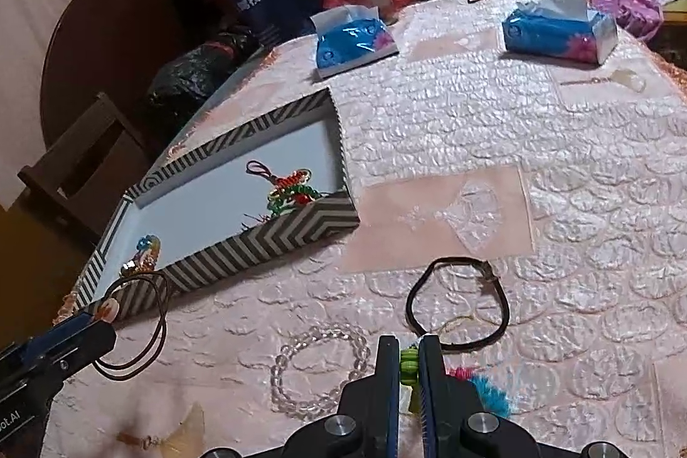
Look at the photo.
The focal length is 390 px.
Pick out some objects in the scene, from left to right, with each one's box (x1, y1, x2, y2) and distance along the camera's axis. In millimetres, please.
1. dark wooden chair: [18, 93, 151, 247], 736 mm
2. striped box tray: [74, 89, 359, 319], 415 mm
3. black cord bracelet: [93, 272, 172, 381], 298 mm
4. black plastic bag: [147, 29, 258, 142], 845 mm
5. clear bead bracelet: [270, 325, 370, 421], 210 mm
6. blue tissue pack: [312, 6, 398, 78], 552 mm
7. blue tissue pack: [503, 0, 618, 65], 367 mm

